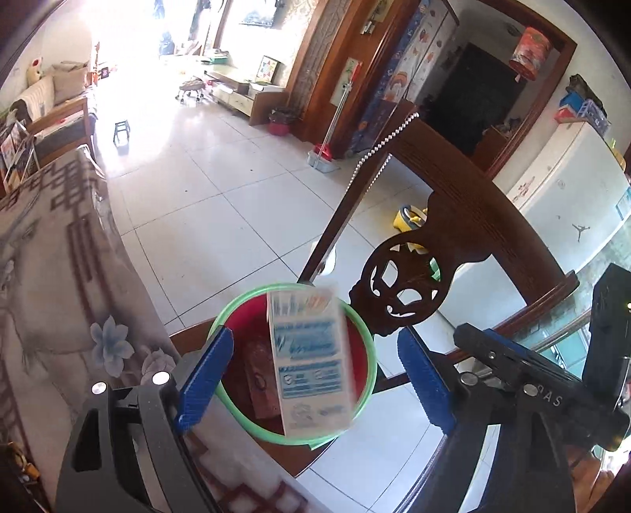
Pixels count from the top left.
- measured depth of point (479, 88): 210 centimeters
- depth at point (274, 235): 134 centimeters
- less depth (point (254, 186) vs point (279, 58)): Point (254, 186)
- more remote of point (260, 323) and point (469, 161): Point (260, 323)
